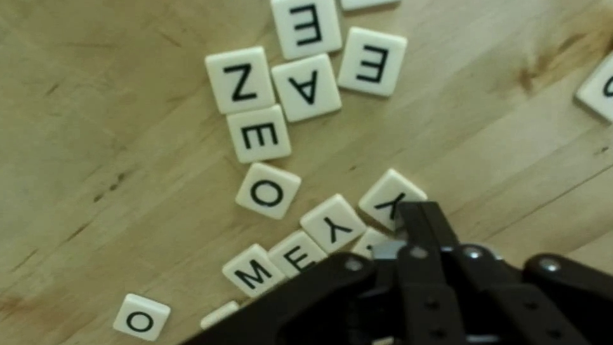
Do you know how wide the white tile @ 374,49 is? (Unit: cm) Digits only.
1.8
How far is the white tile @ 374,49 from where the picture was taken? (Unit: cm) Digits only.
14.4
